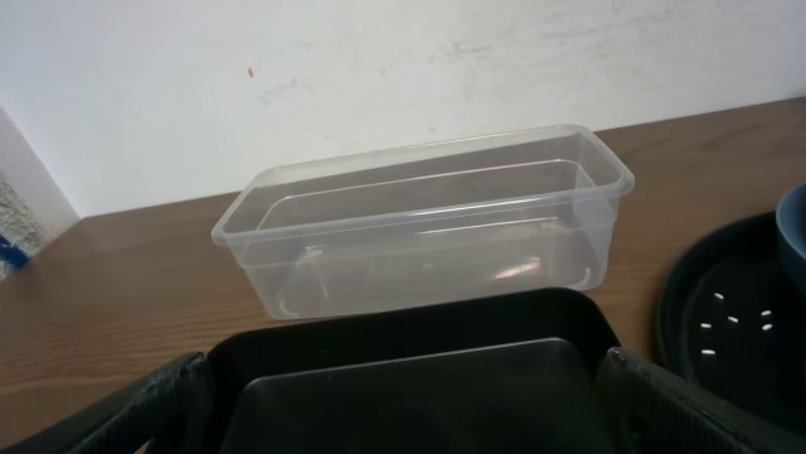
After going 80 millimeters forward, am I still short of the light blue bowl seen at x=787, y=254? Yes or no?
=> yes
Should you shift left or right to be lined up with the light blue bowl?
=> I'd say right.
